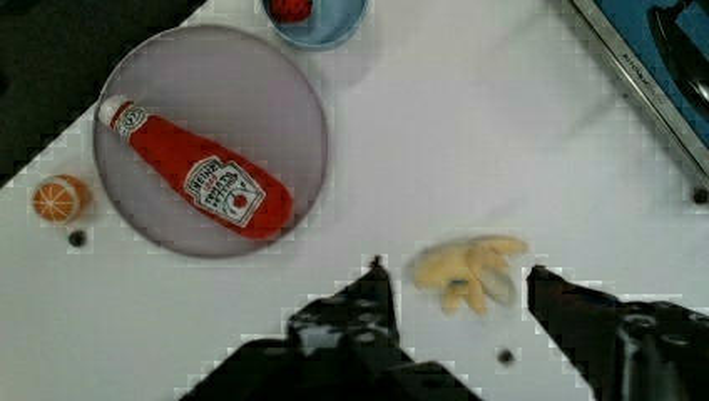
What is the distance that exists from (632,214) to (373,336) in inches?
22.50

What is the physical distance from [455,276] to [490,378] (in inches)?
4.90

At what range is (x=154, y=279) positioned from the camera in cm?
59.4

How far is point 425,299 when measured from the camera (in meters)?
0.594

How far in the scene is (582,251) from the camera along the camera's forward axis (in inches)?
23.38

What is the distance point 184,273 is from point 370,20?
0.362m

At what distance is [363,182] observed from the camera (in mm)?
596

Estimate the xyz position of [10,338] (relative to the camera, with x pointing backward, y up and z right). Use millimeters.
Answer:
(-595, -165, -406)

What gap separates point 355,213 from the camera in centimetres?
59.6

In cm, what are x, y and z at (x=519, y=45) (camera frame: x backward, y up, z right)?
(-59.6, 17.3, 18.1)

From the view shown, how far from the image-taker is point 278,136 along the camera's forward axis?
0.587 metres

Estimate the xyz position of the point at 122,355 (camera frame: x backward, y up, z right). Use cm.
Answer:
(-59.3, -18.3, -27.4)

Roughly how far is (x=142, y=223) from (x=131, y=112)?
0.120 meters

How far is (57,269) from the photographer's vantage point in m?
0.593

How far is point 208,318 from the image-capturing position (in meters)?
0.593

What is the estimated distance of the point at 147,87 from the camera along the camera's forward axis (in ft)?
1.854

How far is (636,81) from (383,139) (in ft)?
0.926

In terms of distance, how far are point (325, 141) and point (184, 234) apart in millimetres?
189
